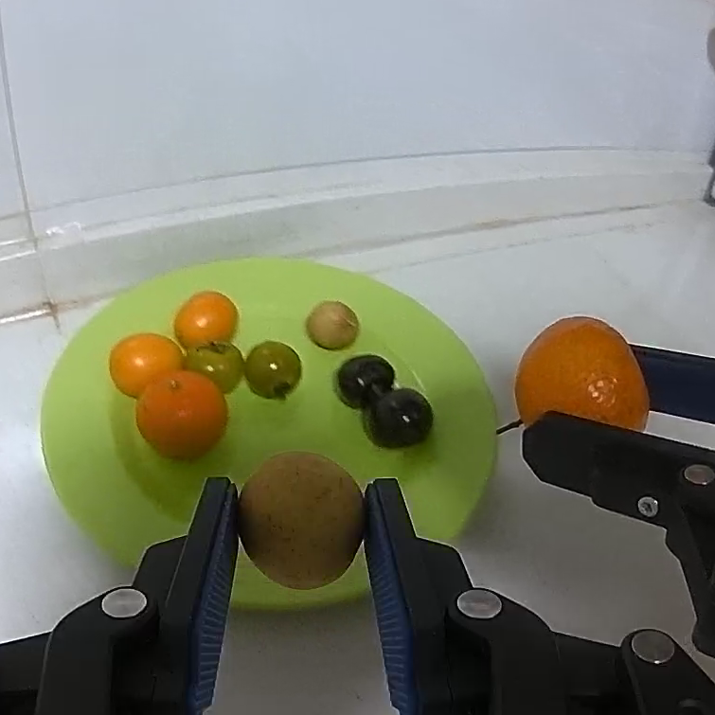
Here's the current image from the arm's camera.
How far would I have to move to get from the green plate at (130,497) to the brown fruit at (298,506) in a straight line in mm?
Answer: Roughly 145 millimetres.
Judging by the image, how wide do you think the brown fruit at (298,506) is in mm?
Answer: Something like 25 millimetres.
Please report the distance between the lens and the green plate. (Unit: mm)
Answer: The camera is 231 millimetres from the green plate.
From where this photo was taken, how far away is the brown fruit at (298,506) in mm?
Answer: 109 millimetres, roughly.
